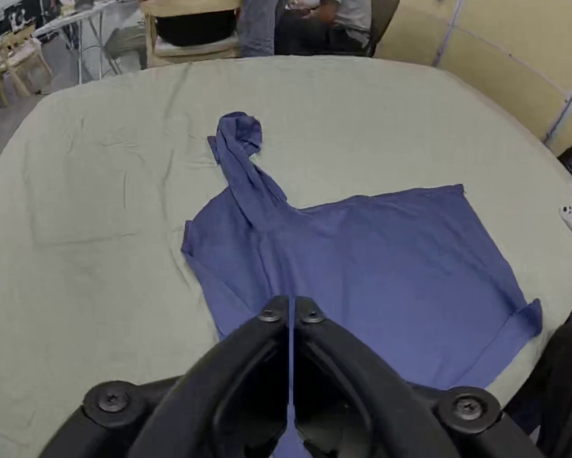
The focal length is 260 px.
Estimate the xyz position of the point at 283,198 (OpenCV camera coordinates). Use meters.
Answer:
(-0.005, -0.050, 0.416)

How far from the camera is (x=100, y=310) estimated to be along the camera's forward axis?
0.944ft

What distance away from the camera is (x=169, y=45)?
0.956 meters

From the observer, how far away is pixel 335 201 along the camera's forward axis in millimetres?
432

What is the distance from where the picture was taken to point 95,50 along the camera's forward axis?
3.453 feet

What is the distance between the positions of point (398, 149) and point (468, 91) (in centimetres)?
83.0

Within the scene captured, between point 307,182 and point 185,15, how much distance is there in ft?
3.330

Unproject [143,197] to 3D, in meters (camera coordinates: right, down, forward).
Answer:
(-0.247, -0.047, 0.397)

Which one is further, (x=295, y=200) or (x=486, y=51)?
(x=486, y=51)

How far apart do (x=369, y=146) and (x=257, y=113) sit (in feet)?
0.898

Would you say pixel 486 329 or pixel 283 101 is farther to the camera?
pixel 283 101

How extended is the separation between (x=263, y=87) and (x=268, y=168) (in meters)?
0.345

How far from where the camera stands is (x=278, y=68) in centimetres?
74.2

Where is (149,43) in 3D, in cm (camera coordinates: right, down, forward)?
(-71.2, -89.4, 93.2)

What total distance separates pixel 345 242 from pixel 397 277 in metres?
0.096

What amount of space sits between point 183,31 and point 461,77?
174.0cm

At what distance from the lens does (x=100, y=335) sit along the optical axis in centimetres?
27.0

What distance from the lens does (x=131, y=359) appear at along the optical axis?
0.264 m

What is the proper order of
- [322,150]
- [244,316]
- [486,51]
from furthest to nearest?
[486,51], [322,150], [244,316]

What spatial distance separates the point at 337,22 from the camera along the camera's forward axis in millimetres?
1079

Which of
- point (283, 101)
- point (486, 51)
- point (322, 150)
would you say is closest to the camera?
point (322, 150)

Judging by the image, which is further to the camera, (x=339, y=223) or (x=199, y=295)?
(x=339, y=223)

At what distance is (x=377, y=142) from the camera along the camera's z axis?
0.541 m
